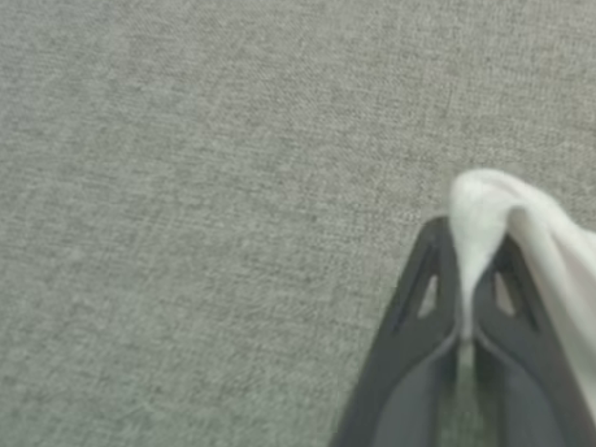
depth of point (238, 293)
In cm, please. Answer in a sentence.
From where the picture was taken, point (238, 293) is about 12.7 cm away.
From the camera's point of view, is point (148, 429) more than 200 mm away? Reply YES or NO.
NO
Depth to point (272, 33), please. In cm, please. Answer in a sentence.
In camera coordinates, point (272, 33) has a depth of 16.6 cm.
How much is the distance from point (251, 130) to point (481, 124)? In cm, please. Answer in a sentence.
distance from point (251, 130) to point (481, 124) is roughly 5.3 cm
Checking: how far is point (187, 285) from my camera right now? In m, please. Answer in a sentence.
The estimated depth of point (187, 285) from the camera is 0.129 m.
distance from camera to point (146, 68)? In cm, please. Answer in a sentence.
Point (146, 68) lies at roughly 16.3 cm from the camera.
